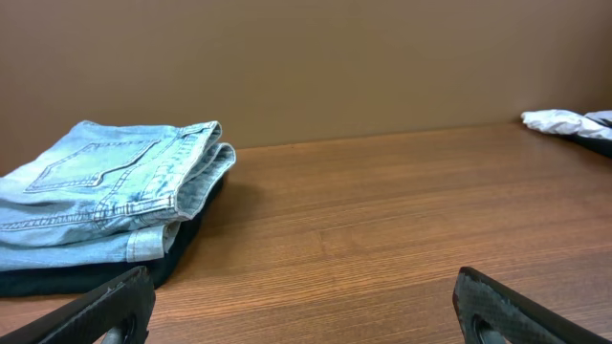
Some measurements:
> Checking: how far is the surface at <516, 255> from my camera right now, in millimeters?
I'd estimate 345 mm.
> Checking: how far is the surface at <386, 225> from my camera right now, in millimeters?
I'd estimate 398 mm.
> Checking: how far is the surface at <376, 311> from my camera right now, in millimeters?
I'd estimate 288 mm.
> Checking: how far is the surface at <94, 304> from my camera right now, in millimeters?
I'd estimate 70 mm.
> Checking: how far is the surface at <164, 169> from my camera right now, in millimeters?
I'd estimate 330 mm.
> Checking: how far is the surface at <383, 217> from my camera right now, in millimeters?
I'd estimate 414 mm.
